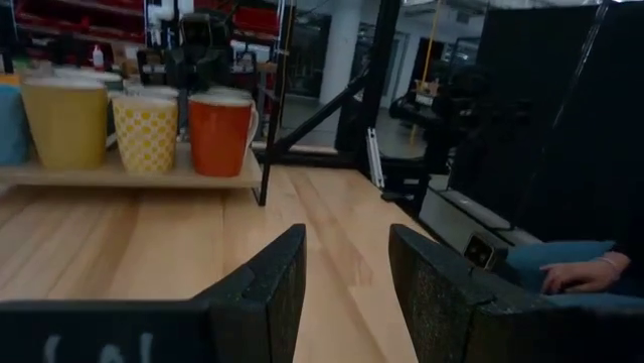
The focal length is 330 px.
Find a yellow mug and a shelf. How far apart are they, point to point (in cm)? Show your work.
Yellow mug: pixel (68, 123), depth ≈ 43.7 cm
Shelf: pixel (131, 180), depth ≈ 47.5 cm
Gap in the image plane ≈ 10.0 cm
Depth gap = 47.5 - 43.7 = 3.8 cm
Total distance = √(gap in the image plane² + depth gap²) = √(10.0² + 3.8²) = 10.7 cm
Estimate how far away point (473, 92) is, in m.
0.77
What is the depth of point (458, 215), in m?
2.93
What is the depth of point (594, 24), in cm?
213.6
